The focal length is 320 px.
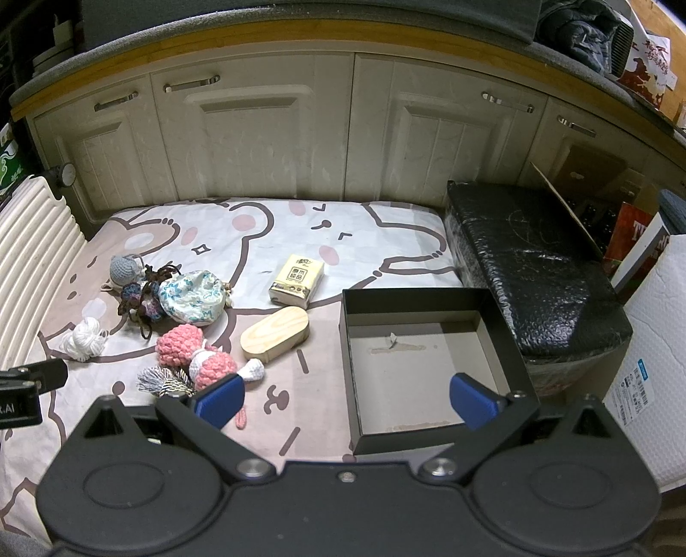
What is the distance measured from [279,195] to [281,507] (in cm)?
61.4

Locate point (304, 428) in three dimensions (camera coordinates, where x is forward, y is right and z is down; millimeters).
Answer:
(321, -48, 141)

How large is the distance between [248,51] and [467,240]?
45.3cm

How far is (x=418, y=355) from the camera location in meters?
0.394

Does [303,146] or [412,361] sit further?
[303,146]

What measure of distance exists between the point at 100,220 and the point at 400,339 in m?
0.739

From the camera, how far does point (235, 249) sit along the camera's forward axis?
499 mm

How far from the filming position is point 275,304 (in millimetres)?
432

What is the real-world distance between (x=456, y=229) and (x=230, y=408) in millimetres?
478

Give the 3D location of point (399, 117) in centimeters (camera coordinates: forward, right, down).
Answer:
(47.2, 8.4, -30.4)

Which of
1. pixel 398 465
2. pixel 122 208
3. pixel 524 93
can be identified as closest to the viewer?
pixel 398 465

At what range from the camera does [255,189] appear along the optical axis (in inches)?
22.97

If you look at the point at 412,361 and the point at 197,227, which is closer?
the point at 412,361

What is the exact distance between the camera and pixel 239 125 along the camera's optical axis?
1.553ft

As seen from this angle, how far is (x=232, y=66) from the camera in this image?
1.258 feet

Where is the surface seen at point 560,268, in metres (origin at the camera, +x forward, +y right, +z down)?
(0.409, 0.321, -0.044)

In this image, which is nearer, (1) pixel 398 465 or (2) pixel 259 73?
(1) pixel 398 465

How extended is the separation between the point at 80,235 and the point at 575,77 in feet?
3.302

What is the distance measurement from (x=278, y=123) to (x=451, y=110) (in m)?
0.296

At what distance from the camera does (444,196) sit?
0.600 metres

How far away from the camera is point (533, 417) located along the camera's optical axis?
73mm

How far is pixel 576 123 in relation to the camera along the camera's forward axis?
0.432 meters

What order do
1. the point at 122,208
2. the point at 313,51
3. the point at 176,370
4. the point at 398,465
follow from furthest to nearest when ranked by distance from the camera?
the point at 122,208, the point at 313,51, the point at 176,370, the point at 398,465
